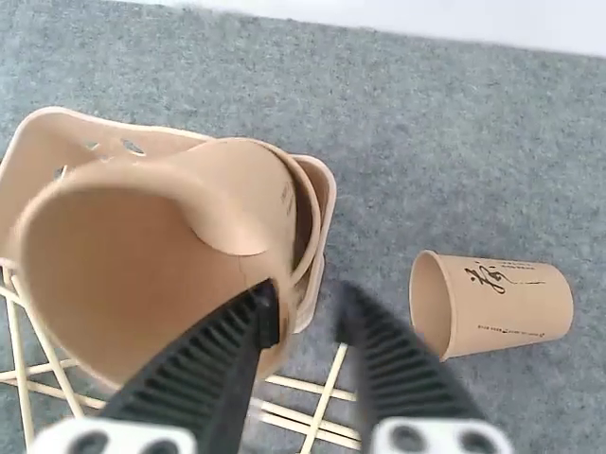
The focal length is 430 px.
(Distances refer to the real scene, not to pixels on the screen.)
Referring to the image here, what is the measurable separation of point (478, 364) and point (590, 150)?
20.7 cm

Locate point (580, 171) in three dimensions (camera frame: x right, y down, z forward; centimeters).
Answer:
(22.3, -4.7, 35.7)

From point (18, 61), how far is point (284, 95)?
266 mm

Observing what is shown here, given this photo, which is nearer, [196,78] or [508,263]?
[508,263]

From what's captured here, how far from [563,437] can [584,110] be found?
269mm

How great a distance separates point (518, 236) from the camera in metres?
0.339

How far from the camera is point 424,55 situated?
0.395 m

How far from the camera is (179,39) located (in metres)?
0.412

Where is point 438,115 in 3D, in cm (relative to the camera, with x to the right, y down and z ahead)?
(11.1, -9.8, 37.5)

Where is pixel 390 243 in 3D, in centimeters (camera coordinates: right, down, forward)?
(6.2, 1.3, 33.9)

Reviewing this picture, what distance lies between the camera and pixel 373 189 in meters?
0.354

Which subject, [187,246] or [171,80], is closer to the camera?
[187,246]

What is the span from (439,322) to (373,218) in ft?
0.312

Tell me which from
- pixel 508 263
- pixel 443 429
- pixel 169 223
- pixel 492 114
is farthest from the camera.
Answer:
pixel 492 114

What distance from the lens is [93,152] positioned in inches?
9.10

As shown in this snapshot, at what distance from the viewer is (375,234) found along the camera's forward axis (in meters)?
0.342

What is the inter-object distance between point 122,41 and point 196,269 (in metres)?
0.332

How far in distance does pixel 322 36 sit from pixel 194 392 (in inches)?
15.17

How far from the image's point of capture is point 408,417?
0.266ft

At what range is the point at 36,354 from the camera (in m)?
0.317

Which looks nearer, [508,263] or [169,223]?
[169,223]

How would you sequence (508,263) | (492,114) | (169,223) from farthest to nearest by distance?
1. (492,114)
2. (508,263)
3. (169,223)

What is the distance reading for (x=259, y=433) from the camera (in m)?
0.300
